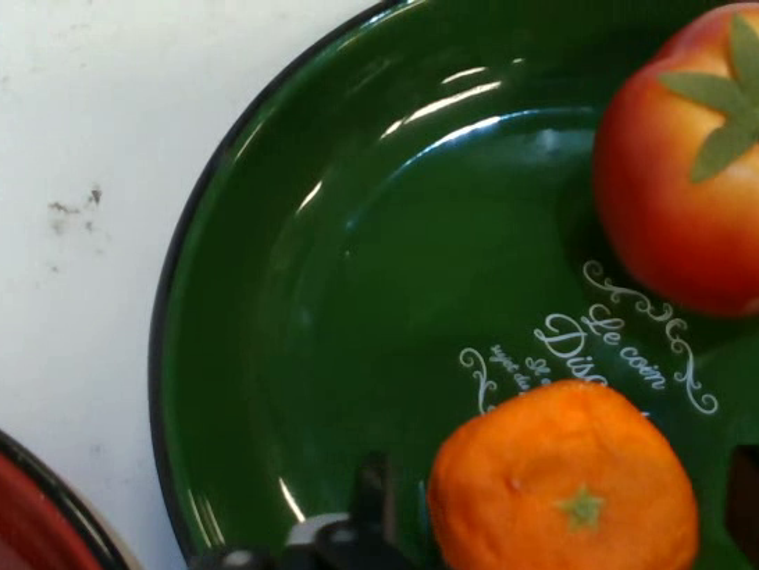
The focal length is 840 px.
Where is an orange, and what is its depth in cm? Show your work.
Pixel: (562, 501)
Edges: (428, 504), (691, 490)
Apparent size = √((691 - 428)² + (504 - 490)²) = 263 px
True size ≈ 5.8 cm
Depth = focal length × true size / apparent size = 840 × 5.8 / 263 = 18.5 cm
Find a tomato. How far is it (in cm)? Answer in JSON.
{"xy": [731, 243], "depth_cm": 19.2}
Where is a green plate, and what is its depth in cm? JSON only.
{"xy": [389, 263], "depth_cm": 25.1}
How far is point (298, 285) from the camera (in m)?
0.249
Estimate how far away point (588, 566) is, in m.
0.178
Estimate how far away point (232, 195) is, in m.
0.232
